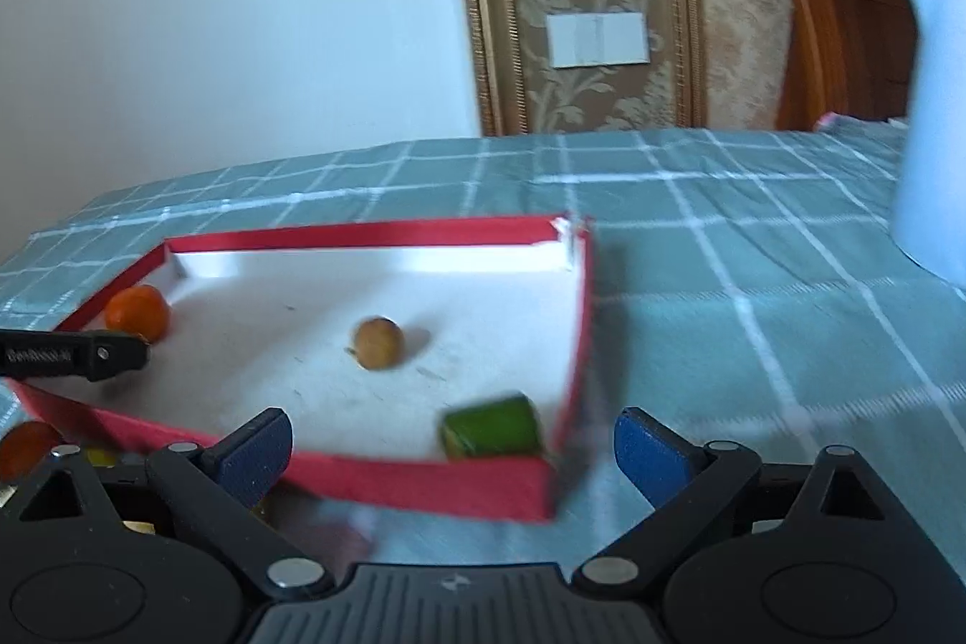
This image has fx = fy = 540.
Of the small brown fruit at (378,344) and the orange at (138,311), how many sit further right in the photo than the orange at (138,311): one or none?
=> One.
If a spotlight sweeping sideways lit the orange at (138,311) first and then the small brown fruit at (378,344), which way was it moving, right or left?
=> Right.
